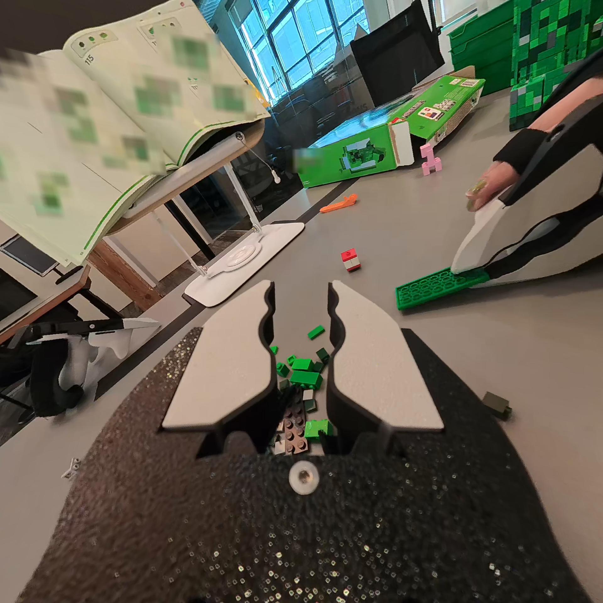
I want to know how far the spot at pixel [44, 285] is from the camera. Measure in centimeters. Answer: It's 266.0 centimeters away.
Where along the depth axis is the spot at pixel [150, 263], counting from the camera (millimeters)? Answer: The depth is 3409 millimeters.
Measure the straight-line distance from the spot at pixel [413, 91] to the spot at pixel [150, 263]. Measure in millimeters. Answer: Roughly 3663 millimeters.
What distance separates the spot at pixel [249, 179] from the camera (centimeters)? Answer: Estimated at 312.3 centimeters.
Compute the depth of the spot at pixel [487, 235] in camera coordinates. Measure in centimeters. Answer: Close to 16.5 centimeters.
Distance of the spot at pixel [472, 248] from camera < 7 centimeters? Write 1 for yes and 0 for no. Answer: 0
